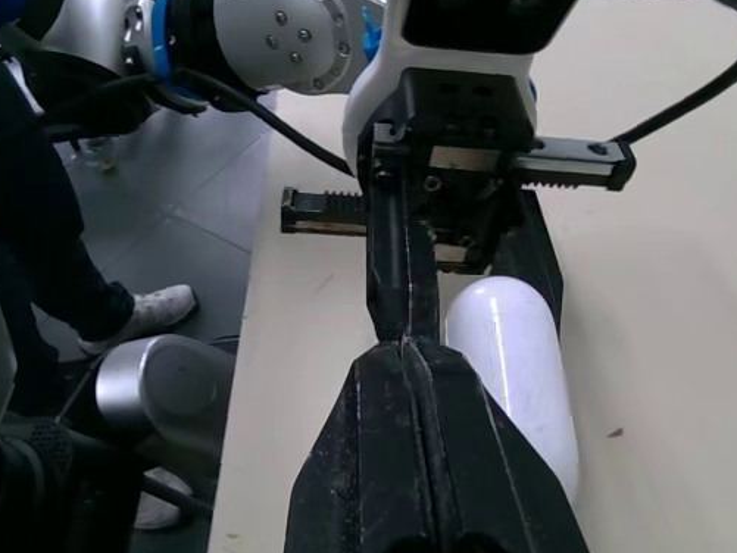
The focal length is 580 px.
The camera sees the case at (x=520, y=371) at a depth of 11.7 cm.
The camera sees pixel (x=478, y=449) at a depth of 6.5 cm.
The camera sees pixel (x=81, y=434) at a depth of 39.4 cm.
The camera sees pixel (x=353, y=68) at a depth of 26.2 cm.
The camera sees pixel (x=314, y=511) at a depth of 6.1 cm.
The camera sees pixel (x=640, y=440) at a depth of 23.1 cm.
